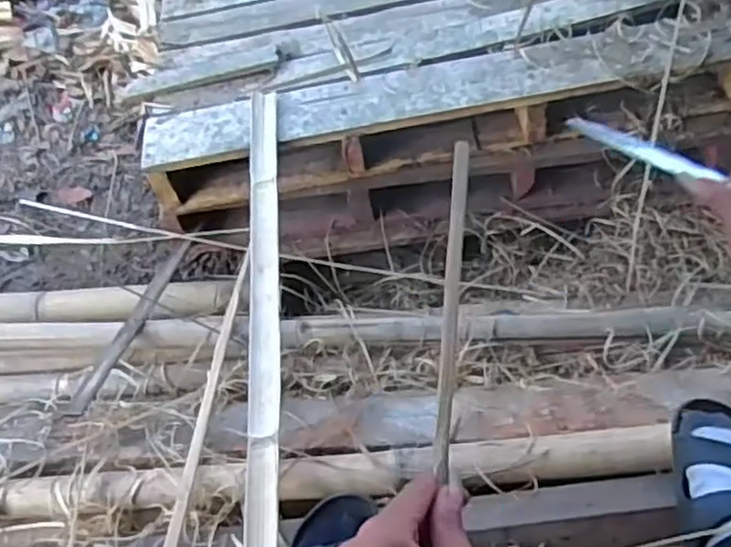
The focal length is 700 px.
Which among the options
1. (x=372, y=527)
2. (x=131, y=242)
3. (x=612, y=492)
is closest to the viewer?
(x=372, y=527)

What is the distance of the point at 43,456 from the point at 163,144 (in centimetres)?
50.2

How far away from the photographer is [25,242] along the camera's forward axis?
1473 mm

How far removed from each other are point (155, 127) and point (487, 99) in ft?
1.781

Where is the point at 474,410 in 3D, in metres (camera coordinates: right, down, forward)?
(0.140, 0.176, 0.902)

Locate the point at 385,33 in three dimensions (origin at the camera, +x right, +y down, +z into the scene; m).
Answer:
(0.034, -0.416, 1.219)

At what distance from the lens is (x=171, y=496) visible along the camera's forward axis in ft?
2.847

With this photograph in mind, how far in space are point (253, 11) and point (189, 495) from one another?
2.941ft

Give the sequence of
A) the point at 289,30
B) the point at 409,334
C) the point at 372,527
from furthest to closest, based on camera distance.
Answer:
the point at 289,30 → the point at 409,334 → the point at 372,527

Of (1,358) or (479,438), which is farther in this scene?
(1,358)

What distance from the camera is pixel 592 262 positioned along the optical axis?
4.017 ft

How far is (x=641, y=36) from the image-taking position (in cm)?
109.8

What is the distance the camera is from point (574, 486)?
798mm

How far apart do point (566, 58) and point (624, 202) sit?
0.879 ft

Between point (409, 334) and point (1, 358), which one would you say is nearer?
point (409, 334)

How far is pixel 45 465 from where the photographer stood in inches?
37.07

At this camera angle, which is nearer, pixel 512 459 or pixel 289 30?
pixel 512 459

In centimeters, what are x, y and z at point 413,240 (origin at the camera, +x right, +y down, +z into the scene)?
(8.7, -5.9, 127.5)

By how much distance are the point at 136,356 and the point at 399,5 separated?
2.512 ft

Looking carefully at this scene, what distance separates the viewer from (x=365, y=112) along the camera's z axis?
43.47 inches

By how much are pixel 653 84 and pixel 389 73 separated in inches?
16.04

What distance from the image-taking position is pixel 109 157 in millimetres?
1615

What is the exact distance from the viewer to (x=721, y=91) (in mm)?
1153
